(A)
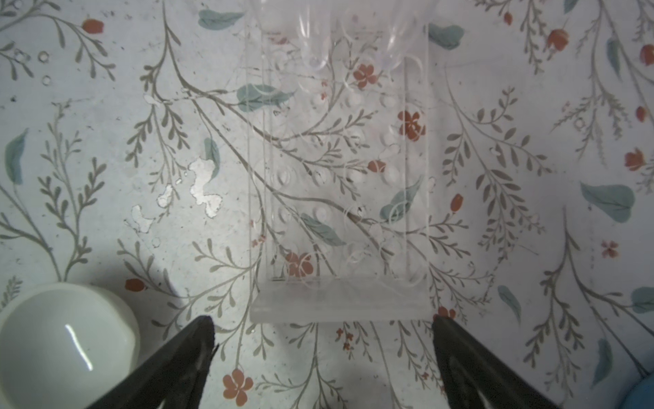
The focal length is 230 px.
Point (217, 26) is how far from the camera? 12.2 cm.
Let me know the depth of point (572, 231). 13.3 cm.
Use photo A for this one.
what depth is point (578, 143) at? 13.1 cm.
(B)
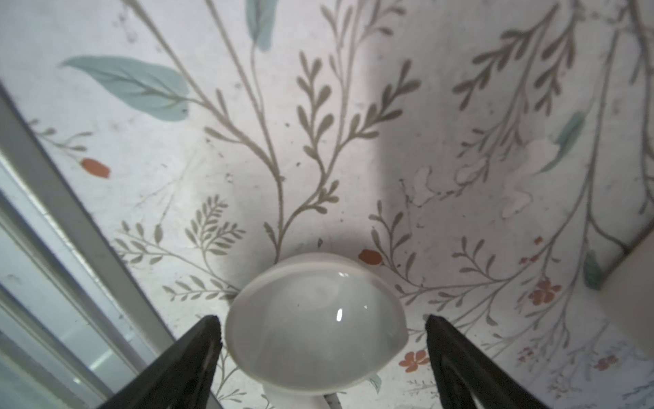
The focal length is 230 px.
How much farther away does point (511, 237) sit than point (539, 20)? 3.4 cm.
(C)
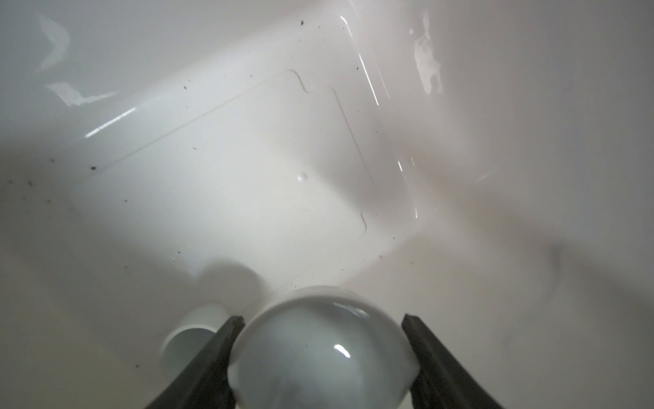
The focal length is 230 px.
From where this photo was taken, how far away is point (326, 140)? 18.1 cm.
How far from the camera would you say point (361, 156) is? 19.0 cm.
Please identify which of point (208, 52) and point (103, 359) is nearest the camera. Point (208, 52).
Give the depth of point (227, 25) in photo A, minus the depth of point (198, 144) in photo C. -3.9 cm.
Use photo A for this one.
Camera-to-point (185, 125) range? 12.3 cm.
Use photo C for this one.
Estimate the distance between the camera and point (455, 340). 13.5 cm.
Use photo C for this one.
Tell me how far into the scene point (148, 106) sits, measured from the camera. 14.9 cm.
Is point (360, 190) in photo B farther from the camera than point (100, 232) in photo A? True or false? False.
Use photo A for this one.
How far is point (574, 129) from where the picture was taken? 13.0 cm.
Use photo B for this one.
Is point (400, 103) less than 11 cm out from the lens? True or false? True.
